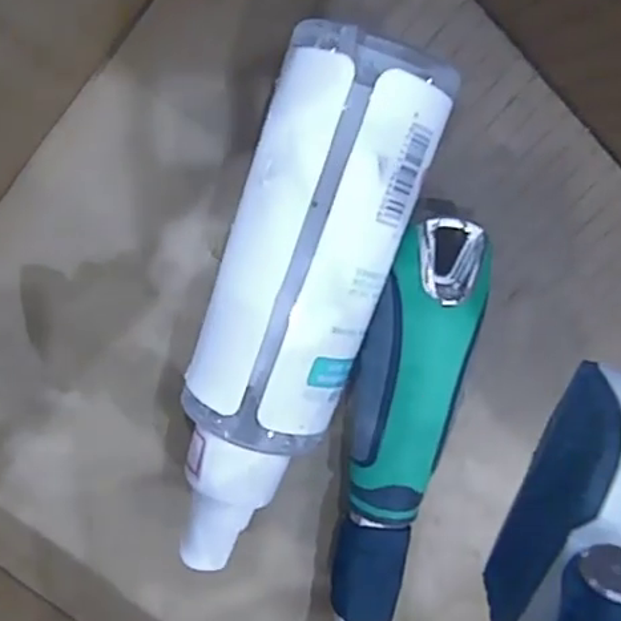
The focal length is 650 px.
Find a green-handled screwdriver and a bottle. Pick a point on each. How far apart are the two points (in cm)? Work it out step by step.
Green-handled screwdriver: at (410, 371), depth ≈ 17.1 cm
Bottle: at (357, 117), depth ≈ 13.7 cm
Difference in the image plane ≈ 5.9 cm
Depth difference = 17.1 - 13.7 = 3.4 cm
Total distance = sqrt(difference in the image plane^2 + depth difference^2) = sqrt(5.9^2 + 3.4^2) = 6.8 cm
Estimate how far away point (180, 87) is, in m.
0.171
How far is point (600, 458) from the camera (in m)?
0.085
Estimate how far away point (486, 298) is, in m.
0.171
